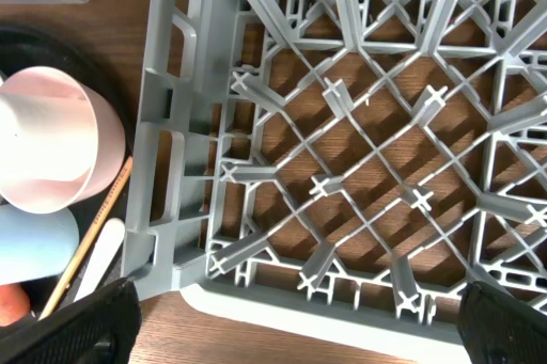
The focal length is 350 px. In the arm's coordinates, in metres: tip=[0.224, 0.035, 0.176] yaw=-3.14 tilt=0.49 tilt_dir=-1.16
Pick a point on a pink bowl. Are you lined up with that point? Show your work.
Pink bowl: at (109, 140)
Going straight down, the gripper lands at: (350, 220)
Gap right in the picture ~ -0.198 m
Gap up in the picture ~ 0.064 m
Picture right, in the arm's axes = (cos(yaw), sin(yaw)) = (cos(-3.14), sin(-3.14)) = (-1.000, -0.002)
Picture up, in the arm's axes = (-sin(yaw), cos(yaw)) = (0.002, -1.000)
Move = gap right * picture right + gap up * picture up = -0.198 * (-1.000, -0.002) + 0.064 * (0.002, -1.000) = (0.198, -0.064) m
Target = tip + move = (0.224, 0.035) + (0.198, -0.064) = (0.422, -0.029) m
Length of the move = sqrt(0.198**2 + (-0.064)**2) = 0.208 m
Lined up (within 0.02 m)? 0.208 >= 0.02, so no
